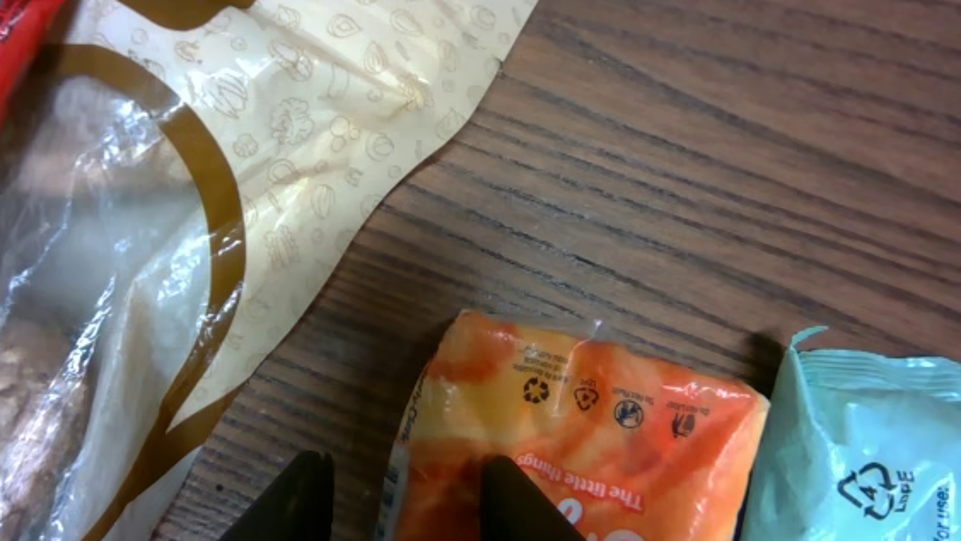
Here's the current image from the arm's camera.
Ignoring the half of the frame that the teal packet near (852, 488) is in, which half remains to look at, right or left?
left
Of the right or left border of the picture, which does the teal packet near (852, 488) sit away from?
left
